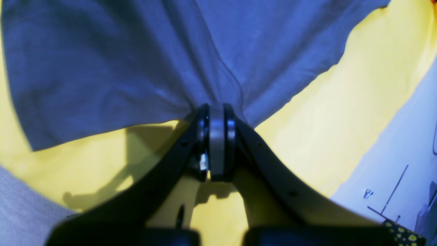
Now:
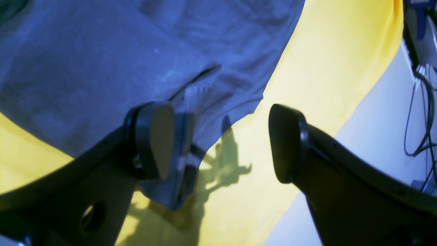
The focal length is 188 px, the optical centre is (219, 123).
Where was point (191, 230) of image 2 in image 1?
hidden
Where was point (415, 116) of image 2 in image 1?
out of view
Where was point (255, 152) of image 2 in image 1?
[336, 101]
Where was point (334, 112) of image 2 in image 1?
[405, 80]
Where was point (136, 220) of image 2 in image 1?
hidden
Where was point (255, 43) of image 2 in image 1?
out of view
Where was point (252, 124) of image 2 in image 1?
[341, 69]
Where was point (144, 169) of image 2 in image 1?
on the gripper
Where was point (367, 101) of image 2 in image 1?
[431, 78]
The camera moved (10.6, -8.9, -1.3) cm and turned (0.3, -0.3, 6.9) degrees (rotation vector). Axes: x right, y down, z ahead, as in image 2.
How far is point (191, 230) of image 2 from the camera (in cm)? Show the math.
Same point in image 1: hidden, so can't triangulate
Estimated depth ≈ 24.8 cm
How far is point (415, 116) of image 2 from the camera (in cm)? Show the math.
Same point in image 1: out of view, so can't triangulate
Estimated depth ≈ 45.2 cm
